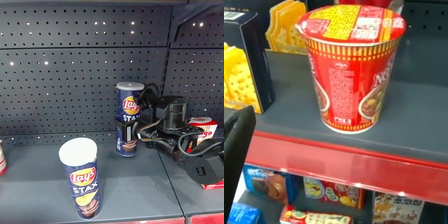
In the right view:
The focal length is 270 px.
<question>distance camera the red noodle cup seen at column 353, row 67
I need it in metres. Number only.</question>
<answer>0.222</answer>
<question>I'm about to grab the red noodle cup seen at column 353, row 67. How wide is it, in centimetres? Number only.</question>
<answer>7.5</answer>
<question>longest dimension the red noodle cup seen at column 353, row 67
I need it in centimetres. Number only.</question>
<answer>11.8</answer>
